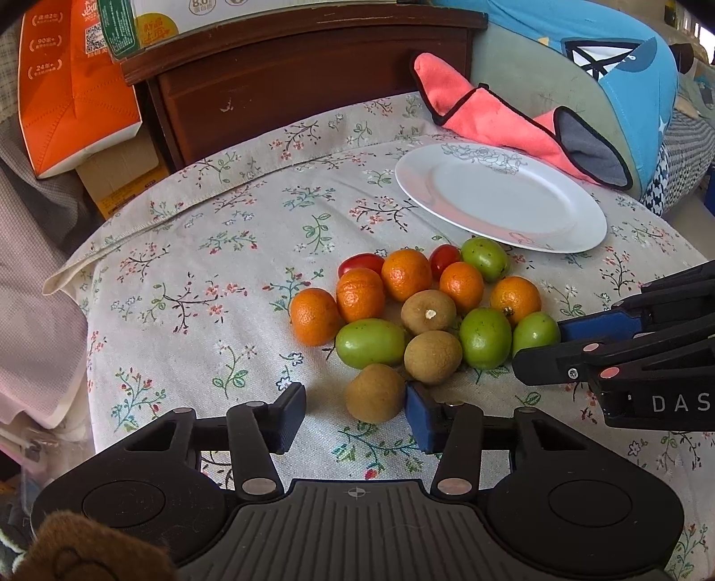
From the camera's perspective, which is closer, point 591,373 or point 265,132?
point 591,373

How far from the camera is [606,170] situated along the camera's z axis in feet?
1.018

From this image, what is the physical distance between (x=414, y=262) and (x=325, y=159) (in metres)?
0.221

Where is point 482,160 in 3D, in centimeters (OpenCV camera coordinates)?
(13.7, -16.4, 32.5)

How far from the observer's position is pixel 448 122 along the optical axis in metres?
0.382

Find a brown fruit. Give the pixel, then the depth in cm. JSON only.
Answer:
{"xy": [376, 393], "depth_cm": 14.8}

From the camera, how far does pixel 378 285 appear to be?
187 mm

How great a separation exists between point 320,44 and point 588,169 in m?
0.358

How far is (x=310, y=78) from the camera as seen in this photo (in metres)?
0.319

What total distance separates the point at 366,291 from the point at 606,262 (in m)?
0.210

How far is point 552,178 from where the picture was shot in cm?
29.7

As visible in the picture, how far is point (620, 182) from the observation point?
29.5 centimetres

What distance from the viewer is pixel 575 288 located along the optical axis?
20.5 centimetres

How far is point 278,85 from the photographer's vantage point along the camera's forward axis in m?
0.307

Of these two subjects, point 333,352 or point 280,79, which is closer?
point 333,352

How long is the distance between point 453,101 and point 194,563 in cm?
49.5

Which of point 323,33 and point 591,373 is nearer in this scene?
point 591,373

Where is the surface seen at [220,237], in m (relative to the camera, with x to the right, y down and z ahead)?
(-0.119, -0.062, 0.265)
